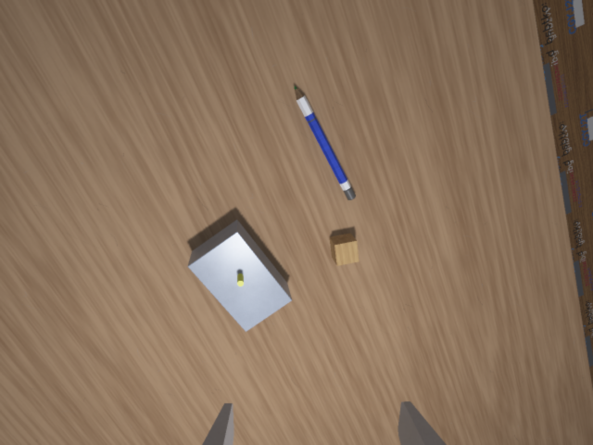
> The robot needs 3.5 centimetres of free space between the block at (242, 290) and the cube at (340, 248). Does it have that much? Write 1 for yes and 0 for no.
1
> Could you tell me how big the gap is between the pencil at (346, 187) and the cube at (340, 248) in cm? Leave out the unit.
3.9
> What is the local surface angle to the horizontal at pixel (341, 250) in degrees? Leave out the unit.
0
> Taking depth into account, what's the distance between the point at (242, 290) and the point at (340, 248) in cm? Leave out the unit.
10.9
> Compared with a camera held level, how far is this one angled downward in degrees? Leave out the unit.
70
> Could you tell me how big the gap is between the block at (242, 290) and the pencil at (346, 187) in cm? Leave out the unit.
10.6
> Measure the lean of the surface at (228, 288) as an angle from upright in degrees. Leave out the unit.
90
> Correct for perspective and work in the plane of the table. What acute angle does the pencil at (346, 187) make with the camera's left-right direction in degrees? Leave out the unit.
61
